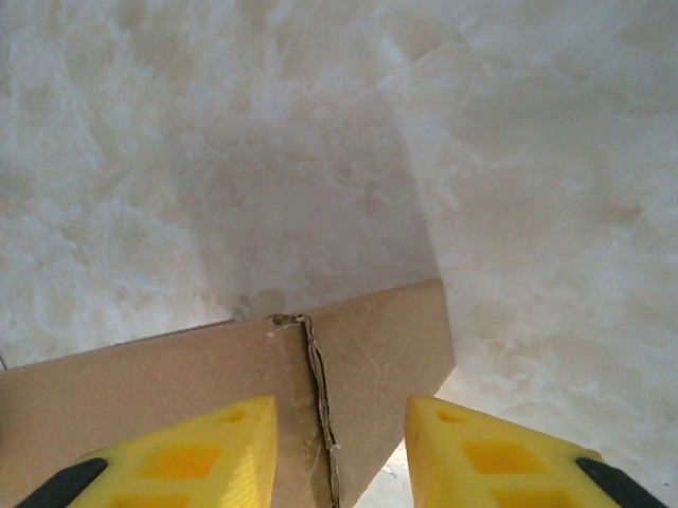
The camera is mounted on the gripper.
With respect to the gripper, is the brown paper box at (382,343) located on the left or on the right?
right
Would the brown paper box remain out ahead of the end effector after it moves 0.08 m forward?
no
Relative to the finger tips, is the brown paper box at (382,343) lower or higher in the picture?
higher
